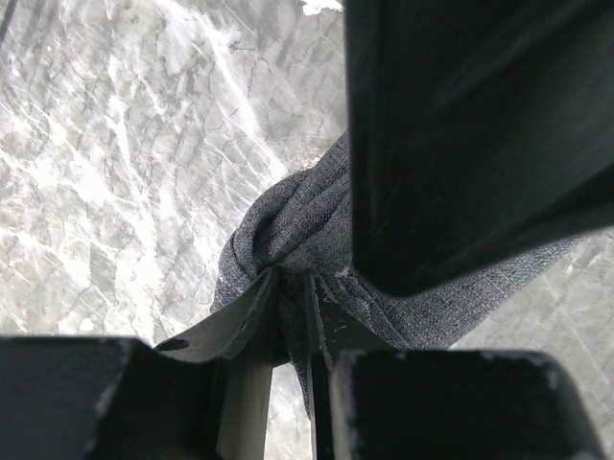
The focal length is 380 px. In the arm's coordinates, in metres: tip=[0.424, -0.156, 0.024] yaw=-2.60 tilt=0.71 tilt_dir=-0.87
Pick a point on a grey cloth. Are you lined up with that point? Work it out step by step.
Grey cloth: pixel (295, 229)
Spot straight below the gripper: (290, 276)
Offset right in the picture ≈ 0.002 m
Offset up in the picture ≈ 0.020 m
Picture right, in the arm's axes = (cos(yaw), sin(yaw)) = (cos(-2.60), sin(-2.60)) = (-0.857, -0.516)
Picture up, in the arm's axes = (-sin(yaw), cos(yaw)) = (0.516, -0.857)
Move = offset right × picture right + offset up × picture up = 0.002 × (-0.857, -0.516) + 0.020 × (0.516, -0.857) = (0.009, -0.018) m
Target = tip + move = (0.424, -0.156) + (0.009, -0.018) = (0.433, -0.174) m
Length of the move = √(0.009² + (-0.018)²) = 0.02012 m
Lined up (within 0.02 m)? 0.02012 ≥ 0.02, so no
